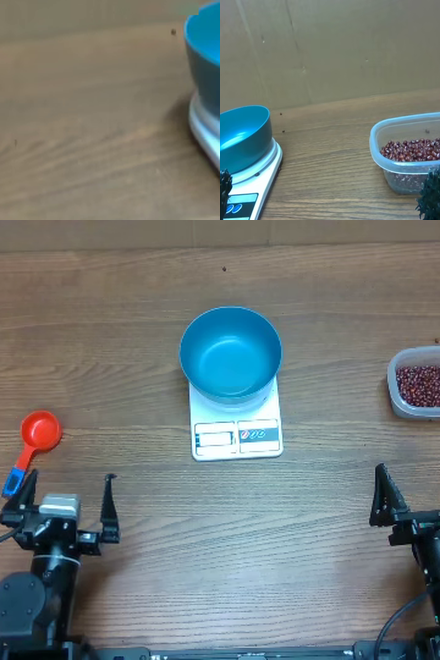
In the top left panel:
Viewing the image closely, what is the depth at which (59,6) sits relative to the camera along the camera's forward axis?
23.07 inches

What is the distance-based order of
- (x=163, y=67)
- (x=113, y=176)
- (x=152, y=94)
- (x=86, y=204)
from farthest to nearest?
1. (x=163, y=67)
2. (x=152, y=94)
3. (x=113, y=176)
4. (x=86, y=204)

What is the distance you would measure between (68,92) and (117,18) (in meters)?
0.19

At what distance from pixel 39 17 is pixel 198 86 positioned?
0.994ft

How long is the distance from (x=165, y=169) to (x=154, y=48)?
0.23m

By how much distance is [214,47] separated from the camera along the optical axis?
41.5cm

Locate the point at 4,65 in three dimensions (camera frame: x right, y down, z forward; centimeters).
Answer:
(-14.2, -5.9, 53.2)

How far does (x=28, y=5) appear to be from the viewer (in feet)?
1.88

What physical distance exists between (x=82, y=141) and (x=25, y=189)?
0.08 m

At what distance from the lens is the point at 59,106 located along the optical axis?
0.45 metres

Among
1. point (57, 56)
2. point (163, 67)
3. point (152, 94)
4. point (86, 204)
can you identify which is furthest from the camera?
point (57, 56)

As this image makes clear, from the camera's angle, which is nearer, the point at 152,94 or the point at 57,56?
the point at 152,94

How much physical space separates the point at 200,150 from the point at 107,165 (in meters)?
0.09

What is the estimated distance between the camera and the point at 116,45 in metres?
0.57

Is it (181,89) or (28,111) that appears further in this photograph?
(181,89)

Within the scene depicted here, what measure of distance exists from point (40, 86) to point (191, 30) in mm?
197

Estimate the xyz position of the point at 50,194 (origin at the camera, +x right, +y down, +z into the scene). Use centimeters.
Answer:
(-5.1, 7.1, 34.7)

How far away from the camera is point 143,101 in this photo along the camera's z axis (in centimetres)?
46.1

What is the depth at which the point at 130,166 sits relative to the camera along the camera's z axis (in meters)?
0.38

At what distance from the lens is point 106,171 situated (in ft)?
1.21

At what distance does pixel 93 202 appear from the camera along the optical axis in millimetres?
340

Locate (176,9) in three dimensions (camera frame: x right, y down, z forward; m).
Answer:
(0.099, -0.153, 0.635)

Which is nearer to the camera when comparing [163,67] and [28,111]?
[28,111]
